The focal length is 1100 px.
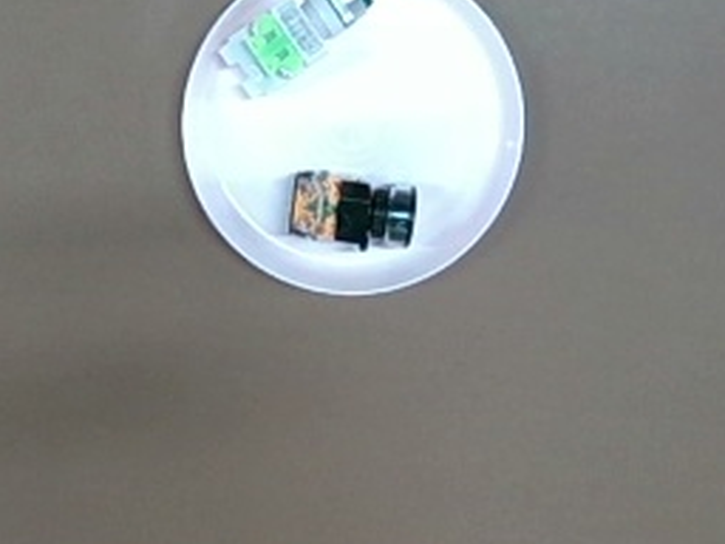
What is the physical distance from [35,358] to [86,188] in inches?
4.06

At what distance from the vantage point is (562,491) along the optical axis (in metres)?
0.654

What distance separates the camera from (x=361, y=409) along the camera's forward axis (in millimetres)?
638

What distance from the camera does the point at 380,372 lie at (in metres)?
0.634

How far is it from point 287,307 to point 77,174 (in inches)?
5.50

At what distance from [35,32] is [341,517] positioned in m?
0.327

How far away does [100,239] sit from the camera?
0.609m

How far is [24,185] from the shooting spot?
0.601 meters

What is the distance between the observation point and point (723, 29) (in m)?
0.611

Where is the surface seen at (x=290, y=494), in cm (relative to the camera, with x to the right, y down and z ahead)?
(-4.3, 12.9, 64.4)

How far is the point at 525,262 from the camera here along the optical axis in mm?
628

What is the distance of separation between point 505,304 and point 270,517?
18.4 centimetres

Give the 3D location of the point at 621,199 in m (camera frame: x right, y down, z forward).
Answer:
(0.143, -0.041, 0.625)

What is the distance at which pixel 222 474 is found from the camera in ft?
2.098

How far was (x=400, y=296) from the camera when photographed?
2.057ft

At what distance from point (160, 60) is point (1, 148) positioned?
102 millimetres

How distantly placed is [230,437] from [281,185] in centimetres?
15.0

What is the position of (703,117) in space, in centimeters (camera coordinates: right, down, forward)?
(18.7, -8.6, 61.9)
